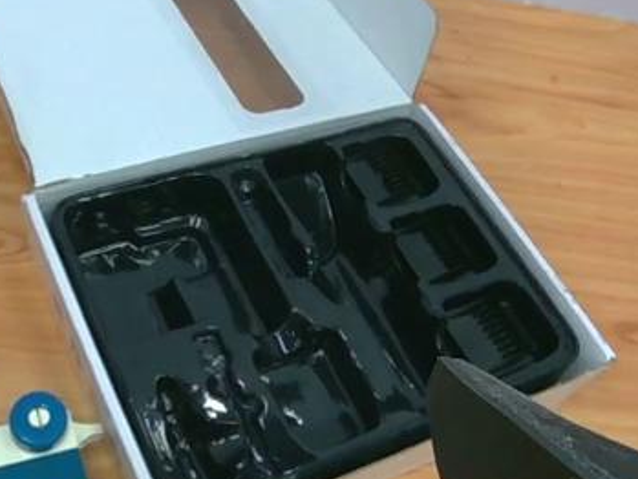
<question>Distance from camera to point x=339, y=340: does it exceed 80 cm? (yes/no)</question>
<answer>No</answer>
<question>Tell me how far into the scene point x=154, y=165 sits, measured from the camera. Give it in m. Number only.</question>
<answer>0.463</answer>
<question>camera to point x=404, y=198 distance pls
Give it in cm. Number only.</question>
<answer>50.2</answer>
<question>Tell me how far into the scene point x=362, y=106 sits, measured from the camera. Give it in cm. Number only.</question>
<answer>53.6</answer>
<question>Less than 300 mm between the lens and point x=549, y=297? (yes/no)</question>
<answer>No</answer>
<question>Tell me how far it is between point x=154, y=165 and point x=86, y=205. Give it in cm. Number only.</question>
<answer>5.0</answer>
